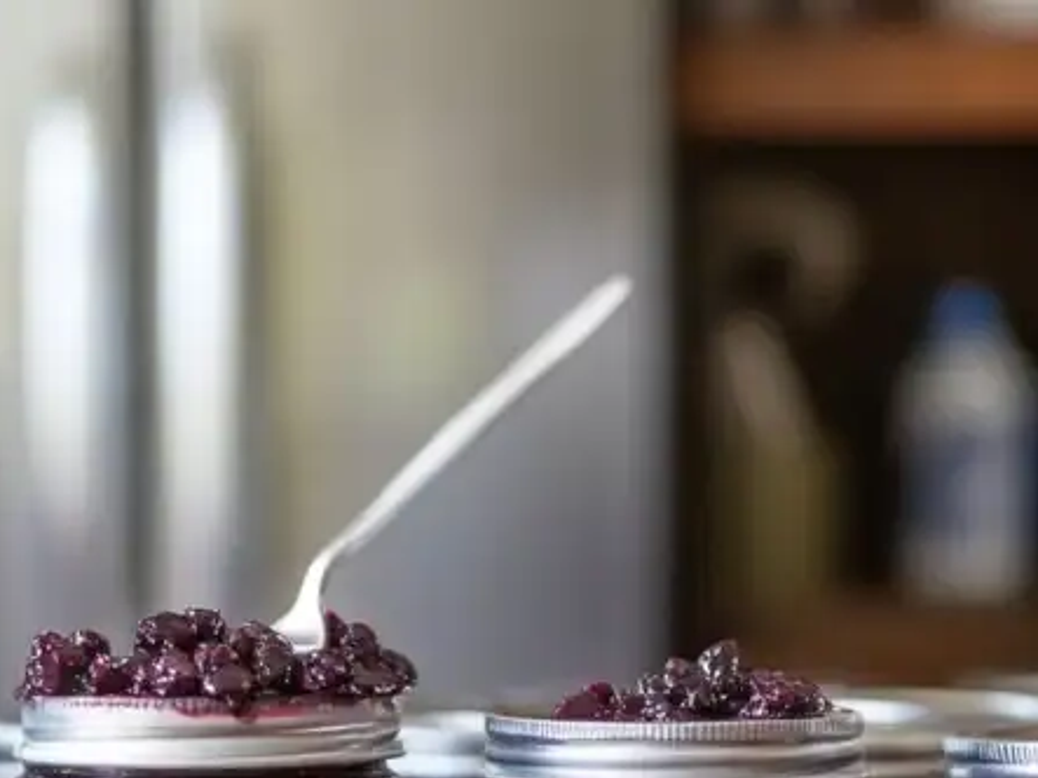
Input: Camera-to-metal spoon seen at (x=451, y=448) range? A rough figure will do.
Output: 82 cm.
